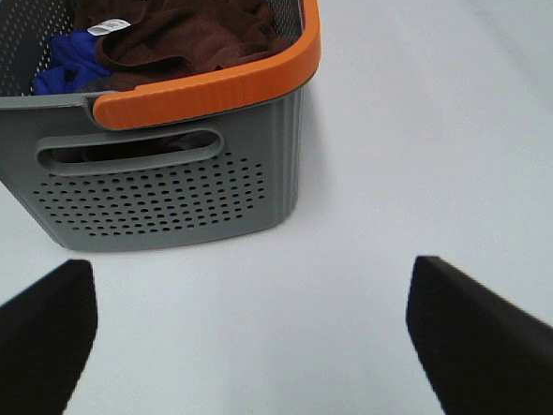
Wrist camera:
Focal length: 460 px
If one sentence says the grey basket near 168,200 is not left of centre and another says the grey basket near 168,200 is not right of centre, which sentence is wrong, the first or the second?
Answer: the first
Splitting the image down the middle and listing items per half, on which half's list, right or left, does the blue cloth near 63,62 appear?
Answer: left
